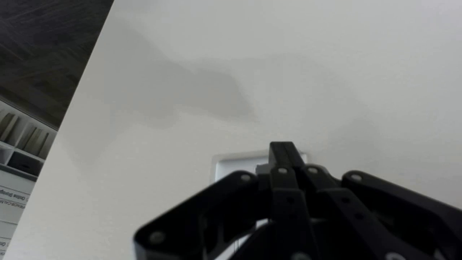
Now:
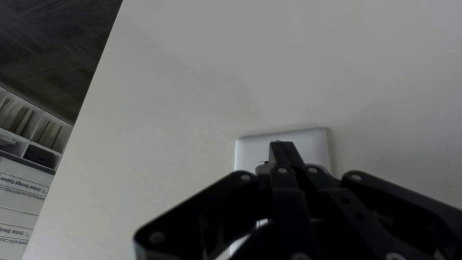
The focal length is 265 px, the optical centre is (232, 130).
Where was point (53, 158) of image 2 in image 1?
[39, 166]
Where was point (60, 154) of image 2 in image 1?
[44, 160]
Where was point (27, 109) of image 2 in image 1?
[13, 115]
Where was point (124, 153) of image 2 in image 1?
[103, 173]
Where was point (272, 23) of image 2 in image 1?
[256, 43]
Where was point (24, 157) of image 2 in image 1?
[8, 165]
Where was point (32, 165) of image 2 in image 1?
[16, 173]
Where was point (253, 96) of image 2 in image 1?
[235, 118]
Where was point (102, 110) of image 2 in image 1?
[82, 127]
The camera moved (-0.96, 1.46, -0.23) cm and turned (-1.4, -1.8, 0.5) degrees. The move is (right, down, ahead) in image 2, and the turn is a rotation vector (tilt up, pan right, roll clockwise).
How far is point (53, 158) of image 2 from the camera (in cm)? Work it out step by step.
In image 1: (39, 166)
Lens distortion: small
Corrected for the turn = (39, 166) rotated by (1.4, 1.8, -0.5) degrees = (52, 160)
Shift in y = 160 - 158 = 2 px, too small to triangulate
Depth ≈ 219.6 cm
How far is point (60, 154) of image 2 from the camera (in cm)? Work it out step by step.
In image 1: (44, 160)
Lens distortion: small
Corrected for the turn = (44, 160) rotated by (1.4, 1.8, -0.5) degrees = (57, 154)
Shift in x = 57 - 60 = -3 px, too small to triangulate
Depth ≈ 226.0 cm
